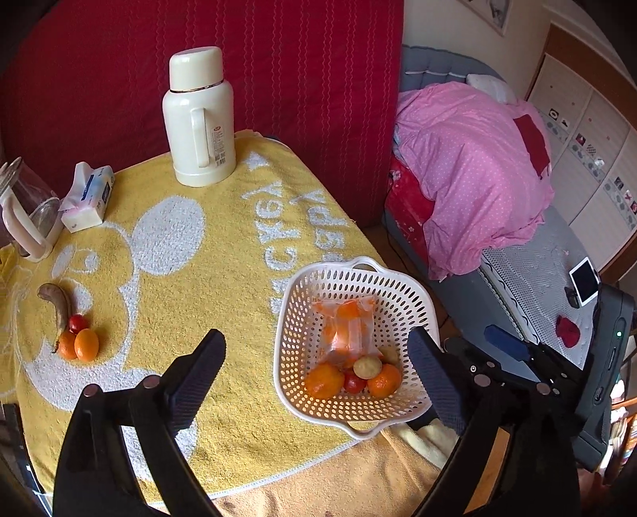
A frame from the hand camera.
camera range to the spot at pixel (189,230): 34 cm
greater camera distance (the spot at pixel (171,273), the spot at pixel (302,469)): the spot at pixel (171,273)
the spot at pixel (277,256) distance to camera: 34 cm
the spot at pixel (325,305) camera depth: 27 cm
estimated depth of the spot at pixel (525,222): 94 cm
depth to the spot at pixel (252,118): 76 cm
